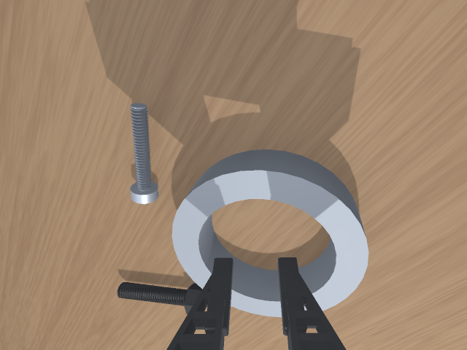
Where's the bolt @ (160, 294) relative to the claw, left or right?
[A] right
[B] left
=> B
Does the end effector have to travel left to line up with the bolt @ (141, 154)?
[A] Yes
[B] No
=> A
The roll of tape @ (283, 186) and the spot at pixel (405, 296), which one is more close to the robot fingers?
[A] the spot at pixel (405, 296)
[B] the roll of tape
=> B
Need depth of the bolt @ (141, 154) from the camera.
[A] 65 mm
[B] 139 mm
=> B
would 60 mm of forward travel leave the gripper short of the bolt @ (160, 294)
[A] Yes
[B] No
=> B
